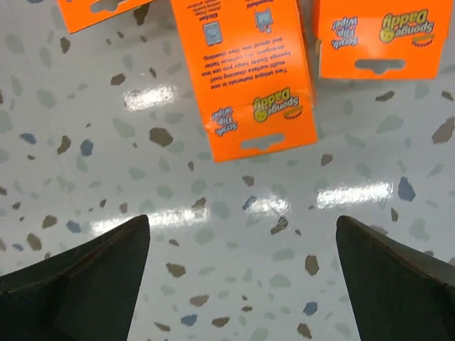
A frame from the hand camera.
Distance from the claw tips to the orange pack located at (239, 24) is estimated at 11.7 cm.
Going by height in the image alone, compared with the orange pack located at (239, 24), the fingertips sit lower.
